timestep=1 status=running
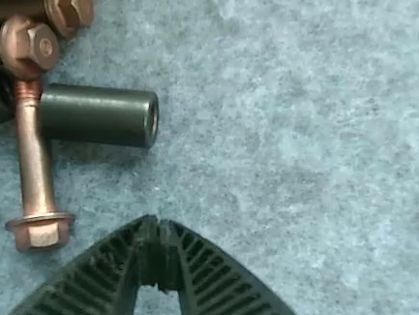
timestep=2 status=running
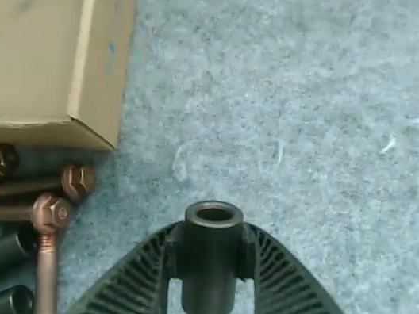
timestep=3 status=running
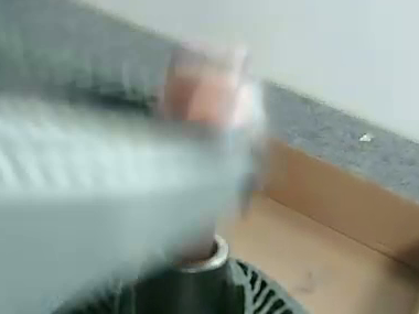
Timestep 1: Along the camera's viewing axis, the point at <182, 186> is 14.3 cm out.
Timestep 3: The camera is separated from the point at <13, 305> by 6.7 cm.
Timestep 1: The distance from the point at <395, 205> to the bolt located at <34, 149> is 11.5 cm.
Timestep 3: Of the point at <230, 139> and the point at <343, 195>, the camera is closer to the point at <230, 139>.
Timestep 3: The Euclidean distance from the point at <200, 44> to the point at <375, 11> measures 21.3 cm.
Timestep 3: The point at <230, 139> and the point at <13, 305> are 5.1 cm apart.
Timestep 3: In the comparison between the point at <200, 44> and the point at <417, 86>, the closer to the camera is the point at <417, 86>.
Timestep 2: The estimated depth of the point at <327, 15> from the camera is 20.9 cm.
